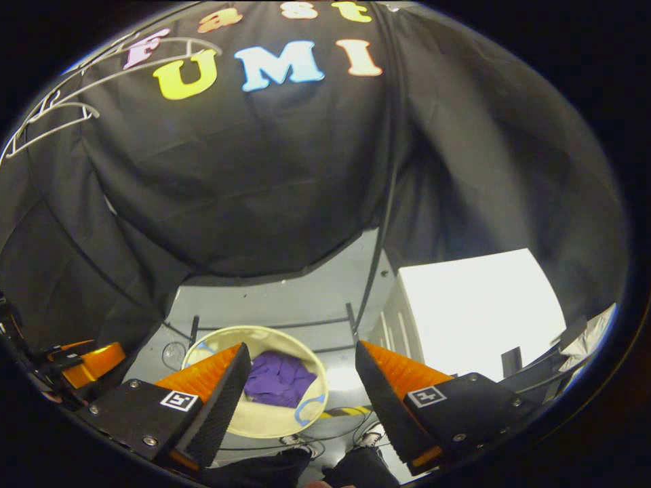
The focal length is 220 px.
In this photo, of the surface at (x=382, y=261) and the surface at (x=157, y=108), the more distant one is the surface at (x=382, y=261).
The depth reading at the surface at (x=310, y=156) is 97.9 cm.
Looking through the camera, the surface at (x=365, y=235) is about 148.9 cm away.
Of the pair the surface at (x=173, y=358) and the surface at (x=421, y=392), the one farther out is the surface at (x=173, y=358).
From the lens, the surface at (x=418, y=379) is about 8.2 cm away.
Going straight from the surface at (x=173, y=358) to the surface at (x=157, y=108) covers 147.4 cm.
